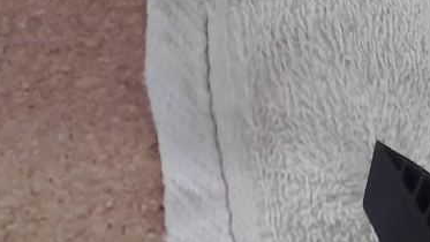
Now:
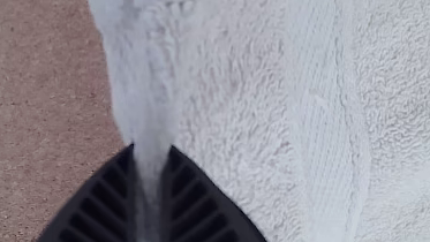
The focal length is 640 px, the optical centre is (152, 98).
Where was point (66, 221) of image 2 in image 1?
on the gripper
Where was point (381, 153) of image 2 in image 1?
out of view
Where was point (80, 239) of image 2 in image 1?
on the gripper
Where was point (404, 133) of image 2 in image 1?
out of view
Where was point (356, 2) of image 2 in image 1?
out of view
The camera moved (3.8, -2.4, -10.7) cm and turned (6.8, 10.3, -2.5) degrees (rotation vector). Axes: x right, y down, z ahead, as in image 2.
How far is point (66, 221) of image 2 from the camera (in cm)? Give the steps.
Same point in image 1: it moves with the camera, so can't triangulate
Estimated depth ≈ 9.3 cm
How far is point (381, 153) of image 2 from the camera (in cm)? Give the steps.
Same point in image 1: out of view, so can't triangulate
Estimated depth ≈ 17.5 cm
